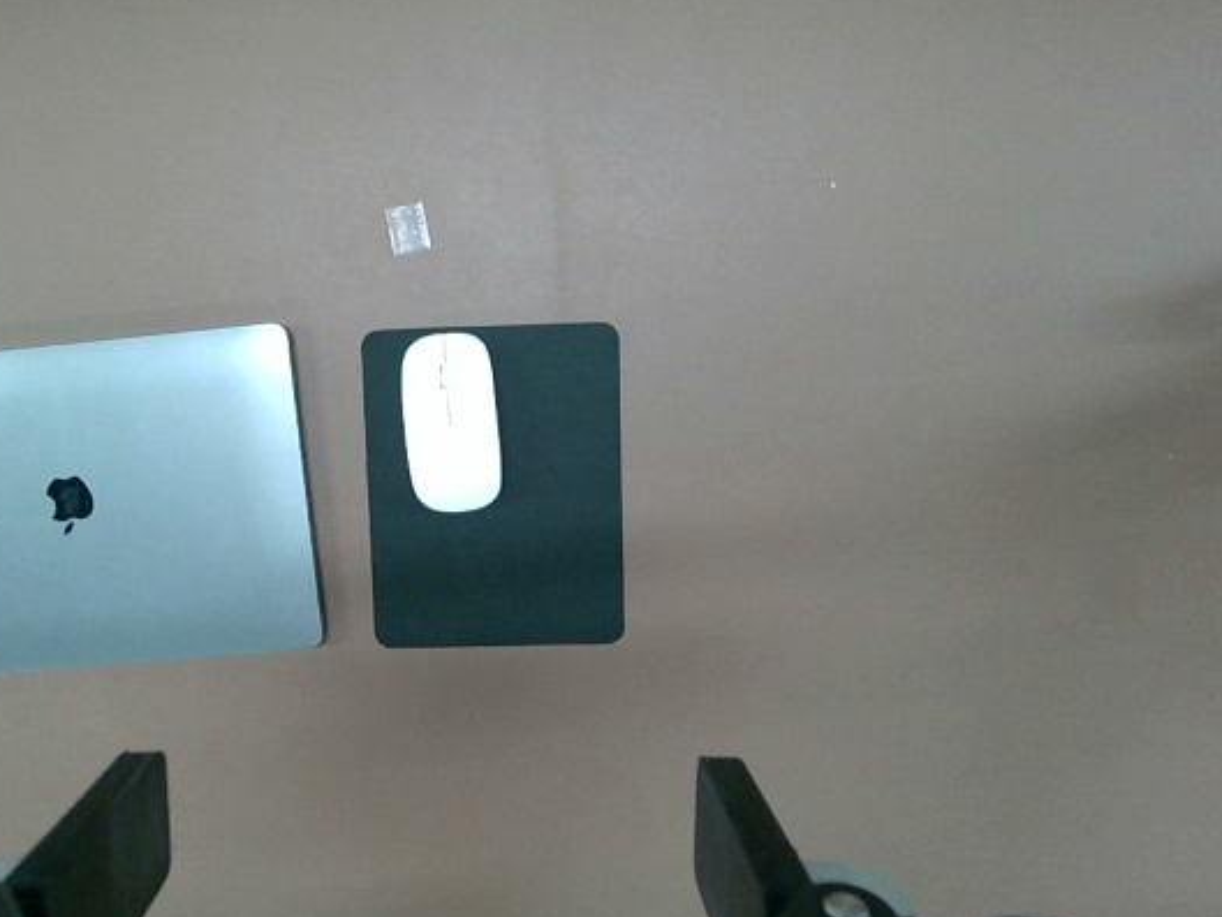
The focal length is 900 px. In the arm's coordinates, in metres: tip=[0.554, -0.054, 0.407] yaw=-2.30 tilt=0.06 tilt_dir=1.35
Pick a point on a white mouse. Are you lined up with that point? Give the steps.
White mouse: pixel (450, 417)
Going straight down, the gripper lands at: (508, 460)
Offset right in the image ≈ -0.035 m
Offset up in the image ≈ 0.029 m
Image right, in the arm's axes = (cos(yaw), sin(yaw)) = (cos(-2.30), sin(-2.30)) = (-0.666, -0.746)
Image up, in the arm's axes = (-sin(yaw), cos(yaw)) = (0.746, -0.666)
Move = offset right × image right + offset up × image up = -0.035 × (-0.666, -0.746) + 0.029 × (0.746, -0.666) = (0.045, 0.007) m
Target = tip + move = (0.554, -0.054) + (0.045, 0.007) = (0.599, -0.047) m
Length of the move = √(0.045² + 0.007²) = 0.046 m
Lined up (within 0.02 m)? 0.046 ≥ 0.02, so no
